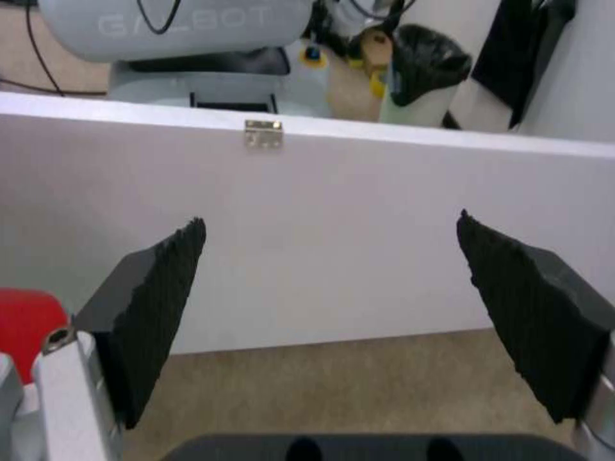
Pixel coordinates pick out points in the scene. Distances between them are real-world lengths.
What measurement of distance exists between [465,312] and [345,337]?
290 millimetres

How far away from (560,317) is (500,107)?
1.213 meters

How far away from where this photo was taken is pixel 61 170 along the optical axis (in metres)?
0.356

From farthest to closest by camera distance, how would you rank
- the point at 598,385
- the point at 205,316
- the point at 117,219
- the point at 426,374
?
1. the point at 426,374
2. the point at 205,316
3. the point at 117,219
4. the point at 598,385

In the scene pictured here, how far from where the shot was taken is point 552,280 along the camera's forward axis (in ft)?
0.280

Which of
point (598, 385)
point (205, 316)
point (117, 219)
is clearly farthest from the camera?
point (205, 316)

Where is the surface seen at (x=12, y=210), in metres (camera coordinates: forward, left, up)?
(0.379, 0.360, 0.017)

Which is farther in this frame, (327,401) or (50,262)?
(327,401)

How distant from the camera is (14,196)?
0.367m

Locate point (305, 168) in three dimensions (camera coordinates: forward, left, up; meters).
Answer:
(0.411, 0.004, 0.060)

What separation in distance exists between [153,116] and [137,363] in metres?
0.323

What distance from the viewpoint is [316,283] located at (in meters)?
0.567

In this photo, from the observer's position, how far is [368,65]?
57.18 inches

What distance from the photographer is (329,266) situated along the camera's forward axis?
0.542m

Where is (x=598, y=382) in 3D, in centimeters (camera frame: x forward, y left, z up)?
(7.4, -6.9, -2.7)

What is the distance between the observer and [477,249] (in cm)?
11.3

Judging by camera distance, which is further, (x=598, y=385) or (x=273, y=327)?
(x=273, y=327)

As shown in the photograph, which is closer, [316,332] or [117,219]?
[117,219]

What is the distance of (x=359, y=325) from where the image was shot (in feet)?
2.257

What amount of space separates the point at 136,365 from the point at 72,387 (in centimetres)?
1.9

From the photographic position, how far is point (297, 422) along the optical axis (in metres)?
0.622

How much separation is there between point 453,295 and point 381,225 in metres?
0.285

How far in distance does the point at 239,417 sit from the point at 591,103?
3.413 feet
